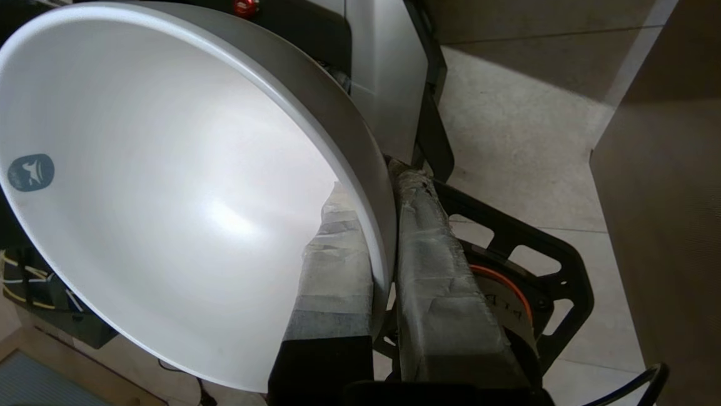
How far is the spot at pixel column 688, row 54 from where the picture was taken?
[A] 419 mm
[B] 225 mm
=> A
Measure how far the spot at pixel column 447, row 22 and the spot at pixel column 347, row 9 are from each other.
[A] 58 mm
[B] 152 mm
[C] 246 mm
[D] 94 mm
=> C
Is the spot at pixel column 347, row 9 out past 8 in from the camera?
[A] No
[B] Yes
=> B
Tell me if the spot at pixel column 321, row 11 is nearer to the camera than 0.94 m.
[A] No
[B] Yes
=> B
